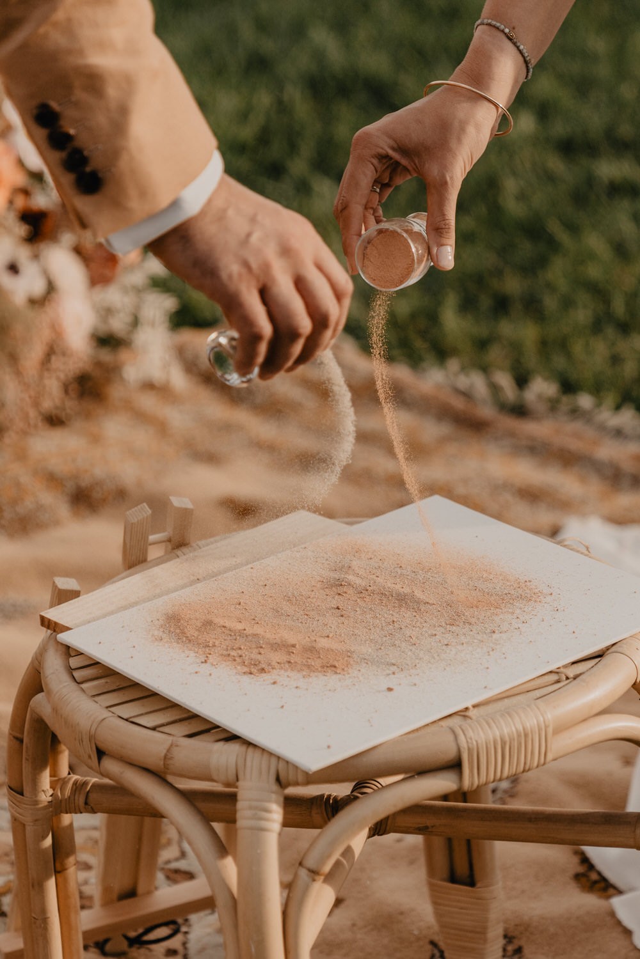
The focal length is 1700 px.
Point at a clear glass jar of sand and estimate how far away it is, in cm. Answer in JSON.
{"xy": [394, 252], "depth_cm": 114.5}
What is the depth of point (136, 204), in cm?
103.8
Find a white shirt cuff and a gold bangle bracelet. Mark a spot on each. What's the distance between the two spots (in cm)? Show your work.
White shirt cuff: pixel (171, 211), depth ≈ 105.0 cm
Gold bangle bracelet: pixel (480, 95), depth ≈ 120.0 cm
Offset in the image plane ≈ 23.0 cm
Depth offset = 120.0 - 105.0 = 15.0 cm
Total distance = sqrt(offset in the image plane^2 + depth offset^2) = sqrt(23.0^2 + 15.0^2) = 27.5 cm
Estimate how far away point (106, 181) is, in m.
1.036
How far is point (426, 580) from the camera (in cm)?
113.0
